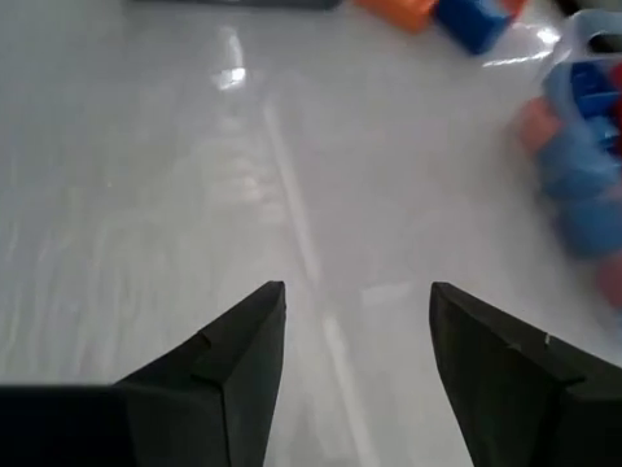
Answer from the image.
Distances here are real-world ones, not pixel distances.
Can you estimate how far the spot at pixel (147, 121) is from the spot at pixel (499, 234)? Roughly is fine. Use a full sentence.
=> The actual distance between the spot at pixel (499, 234) and the spot at pixel (147, 121) is close to 23 cm.
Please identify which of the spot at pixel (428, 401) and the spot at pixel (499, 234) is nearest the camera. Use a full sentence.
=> Depth-wise, of the spot at pixel (428, 401) and the spot at pixel (499, 234), the nearer is the spot at pixel (428, 401).
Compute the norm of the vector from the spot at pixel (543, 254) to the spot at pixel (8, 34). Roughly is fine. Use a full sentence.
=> A straight line from the spot at pixel (543, 254) to the spot at pixel (8, 34) would be 38 cm long.
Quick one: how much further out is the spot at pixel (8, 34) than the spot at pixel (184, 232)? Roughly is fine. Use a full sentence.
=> The camera's distance to the spot at pixel (8, 34) is greater than its distance to the spot at pixel (184, 232) by 5 cm.
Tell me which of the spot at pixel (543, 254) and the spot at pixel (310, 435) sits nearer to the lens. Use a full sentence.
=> When the spot at pixel (543, 254) and the spot at pixel (310, 435) are compared by distance to the camera, the closer is the spot at pixel (310, 435).
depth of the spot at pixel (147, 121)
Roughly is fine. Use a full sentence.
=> The camera is separated from the spot at pixel (147, 121) by 26 cm.
